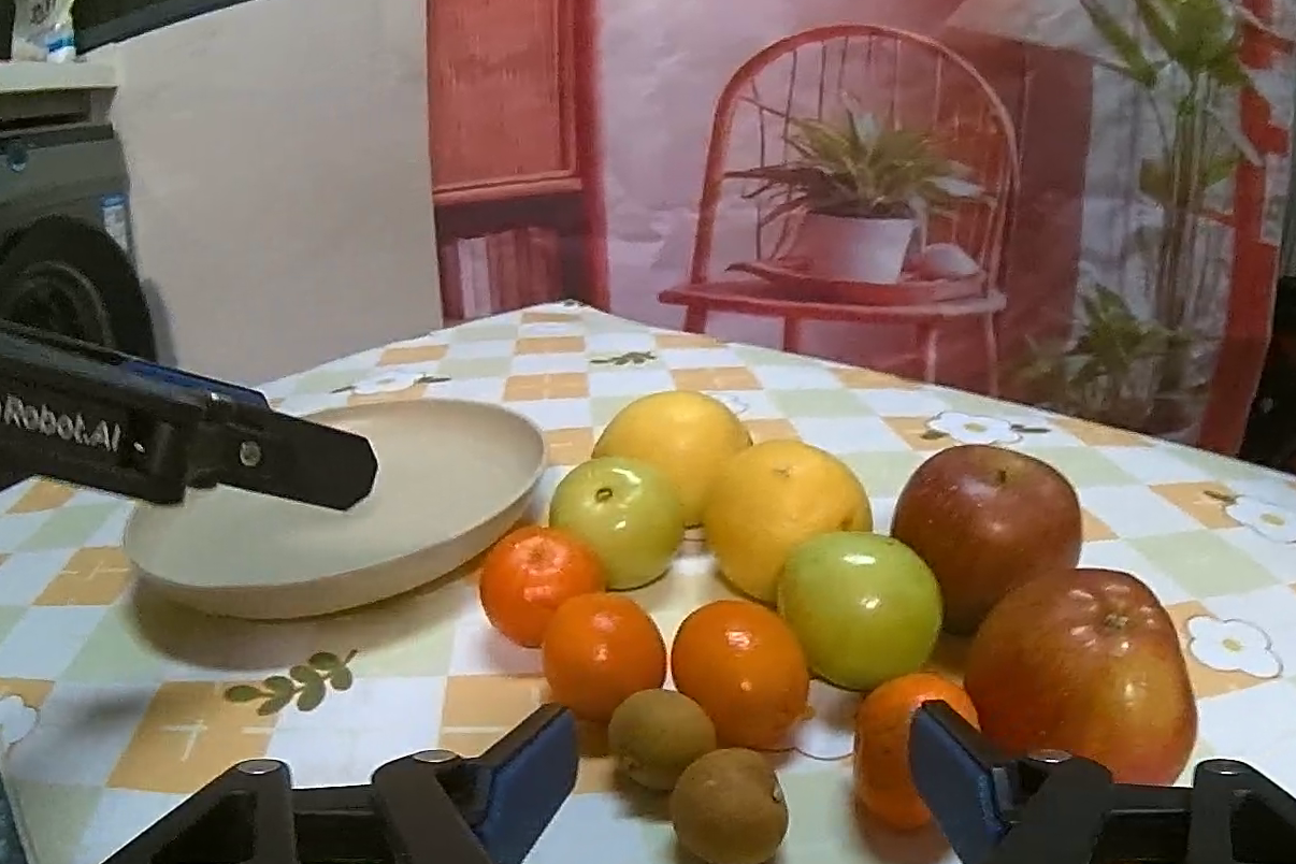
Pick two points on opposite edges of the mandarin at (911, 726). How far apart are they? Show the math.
Physical size: about 3.9 cm
Edges: (869, 819), (937, 673)
Size in the image = sqrt((937 - 869)^2 + (819 - 673)^2) = 161 px
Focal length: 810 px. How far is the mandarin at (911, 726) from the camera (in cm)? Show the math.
Depth = focal length * physical size / size in the image = 810 * 3.9 / 161 = 19.6 cm
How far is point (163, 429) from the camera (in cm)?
11.7
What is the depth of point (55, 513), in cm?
33.9
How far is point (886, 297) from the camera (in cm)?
100.1
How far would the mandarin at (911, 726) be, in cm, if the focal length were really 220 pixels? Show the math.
Depth = focal length * physical size / size in the image = 220 * 3.9 / 161 = 5.3 cm
